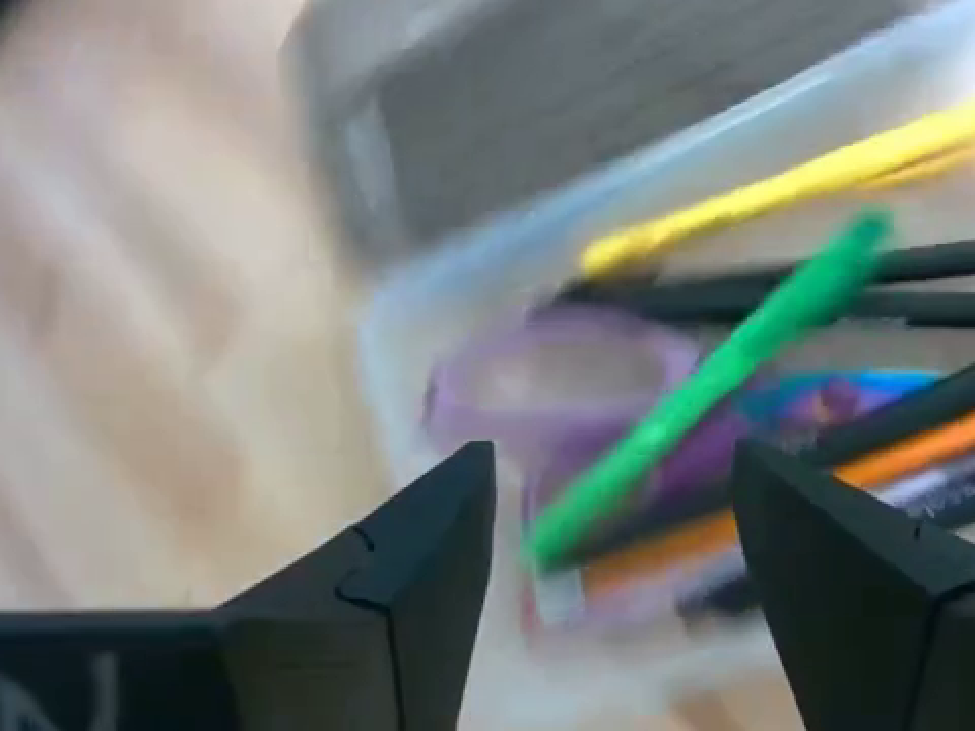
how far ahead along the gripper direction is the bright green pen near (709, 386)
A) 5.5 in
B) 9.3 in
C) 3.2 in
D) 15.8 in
C) 3.2 in
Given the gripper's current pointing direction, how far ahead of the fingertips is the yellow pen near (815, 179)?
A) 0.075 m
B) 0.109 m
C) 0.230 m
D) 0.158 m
B) 0.109 m
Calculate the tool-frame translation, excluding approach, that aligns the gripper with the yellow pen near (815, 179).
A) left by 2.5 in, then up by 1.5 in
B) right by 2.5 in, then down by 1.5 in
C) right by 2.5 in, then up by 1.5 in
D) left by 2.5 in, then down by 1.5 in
C) right by 2.5 in, then up by 1.5 in
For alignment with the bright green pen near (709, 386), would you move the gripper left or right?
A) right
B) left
A) right
